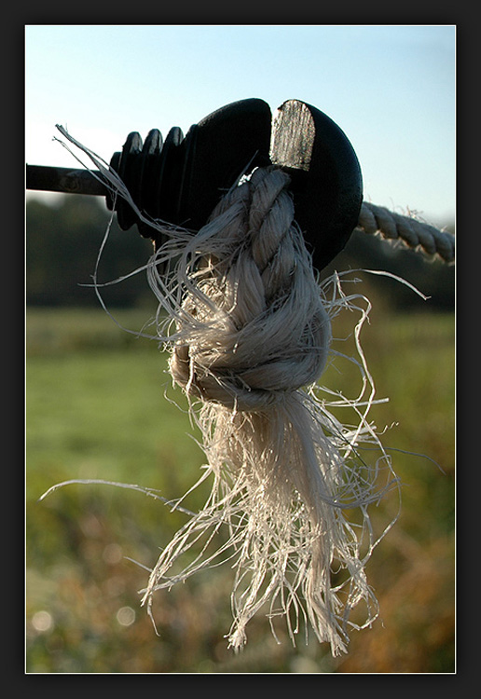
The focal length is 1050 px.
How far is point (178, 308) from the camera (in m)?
0.218
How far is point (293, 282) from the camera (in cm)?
21.8
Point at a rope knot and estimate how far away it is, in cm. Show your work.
Pixel: (252, 305)
Edges: (240, 409), (267, 169)
Apparent size = sqrt((267 - 240)^2 + (409 - 169)^2) = 242 px
Real size: about 5.0 cm
Depth = focal length * real size / apparent size = 1050 * 5.0 / 242 = 21.7 cm
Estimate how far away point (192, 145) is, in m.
0.218
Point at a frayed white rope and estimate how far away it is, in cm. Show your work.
Pixel: (268, 415)
Edges: (227, 195), (336, 653)
Apparent size = sqrt((336 - 227)^2 + (653 - 195)^2) = 471 px
Real size: about 10.2 cm
Depth = focal length * real size / apparent size = 1050 * 10.2 / 471 = 22.7 cm
